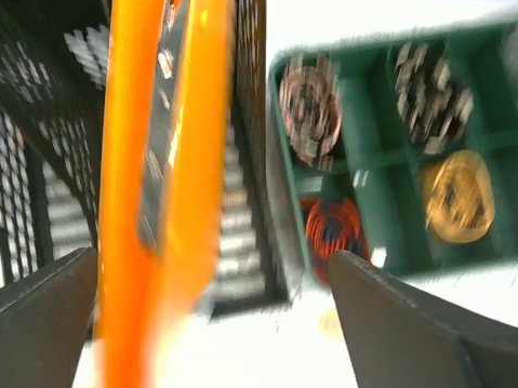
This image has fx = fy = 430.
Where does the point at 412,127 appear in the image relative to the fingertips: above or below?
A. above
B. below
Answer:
A.
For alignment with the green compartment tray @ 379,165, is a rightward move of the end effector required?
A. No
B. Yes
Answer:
B.
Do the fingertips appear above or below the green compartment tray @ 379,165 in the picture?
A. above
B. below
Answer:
B.
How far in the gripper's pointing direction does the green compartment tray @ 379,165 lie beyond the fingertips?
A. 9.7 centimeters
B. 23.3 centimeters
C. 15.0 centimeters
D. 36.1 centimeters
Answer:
B.
